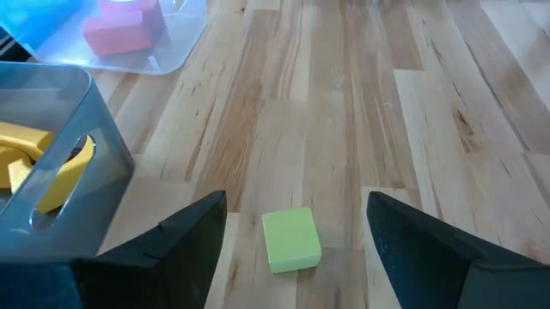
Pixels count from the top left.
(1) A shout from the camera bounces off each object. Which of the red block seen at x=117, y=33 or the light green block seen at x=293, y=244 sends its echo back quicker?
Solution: The light green block.
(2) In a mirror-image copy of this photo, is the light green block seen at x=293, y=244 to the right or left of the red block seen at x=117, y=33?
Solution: Left.
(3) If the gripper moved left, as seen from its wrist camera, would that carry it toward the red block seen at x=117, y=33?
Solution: Yes.
